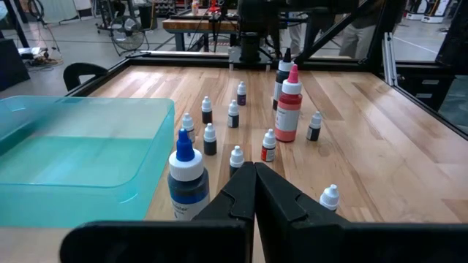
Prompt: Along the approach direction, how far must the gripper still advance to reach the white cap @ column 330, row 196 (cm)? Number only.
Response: 10.3

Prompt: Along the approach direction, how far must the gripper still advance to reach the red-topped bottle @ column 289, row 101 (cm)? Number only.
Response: 24.5

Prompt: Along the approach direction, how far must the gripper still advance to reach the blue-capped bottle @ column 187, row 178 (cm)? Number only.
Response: 6.4

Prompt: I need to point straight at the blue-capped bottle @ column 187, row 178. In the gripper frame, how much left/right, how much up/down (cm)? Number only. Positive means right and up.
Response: (-4.8, -4.0)

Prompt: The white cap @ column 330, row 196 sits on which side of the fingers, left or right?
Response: right

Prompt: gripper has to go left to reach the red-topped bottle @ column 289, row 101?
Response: No.

